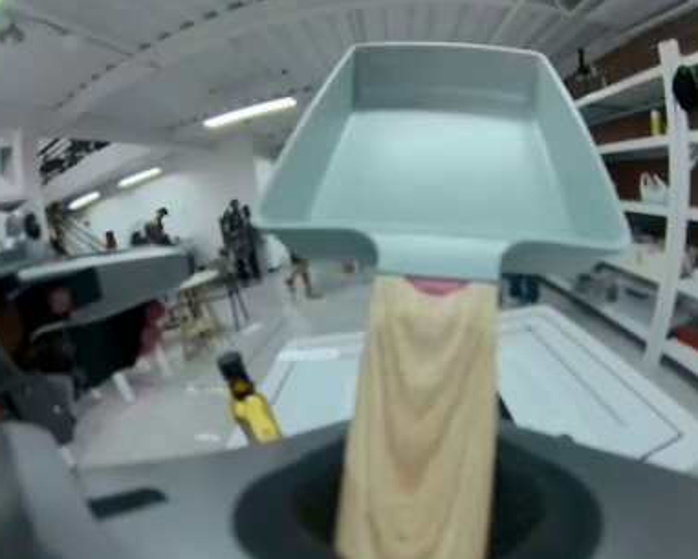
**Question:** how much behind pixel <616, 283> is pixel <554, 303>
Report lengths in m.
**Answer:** ~0.77 metres.

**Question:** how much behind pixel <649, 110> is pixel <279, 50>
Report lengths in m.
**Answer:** ~1.43 metres.

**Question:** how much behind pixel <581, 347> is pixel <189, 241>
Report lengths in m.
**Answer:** ~5.78 metres.

